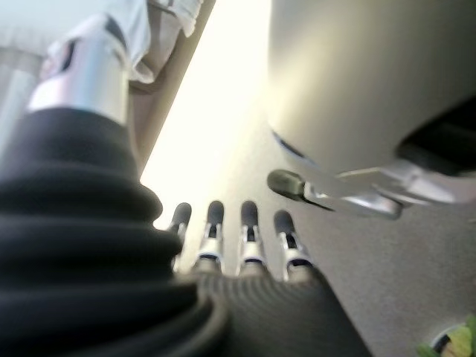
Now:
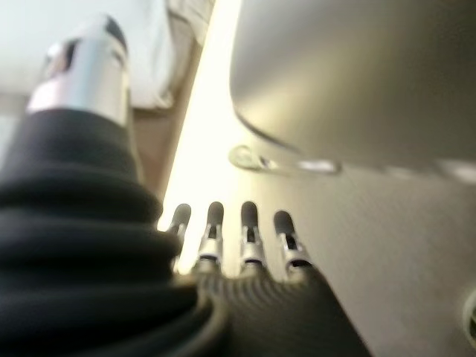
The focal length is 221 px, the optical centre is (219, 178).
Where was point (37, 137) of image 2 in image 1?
on the gripper
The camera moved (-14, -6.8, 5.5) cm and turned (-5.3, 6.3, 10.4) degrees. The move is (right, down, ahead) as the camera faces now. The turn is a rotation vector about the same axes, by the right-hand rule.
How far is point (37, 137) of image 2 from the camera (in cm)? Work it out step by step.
In image 1: it moves with the camera, so can't triangulate
Estimated depth ≈ 4.4 cm
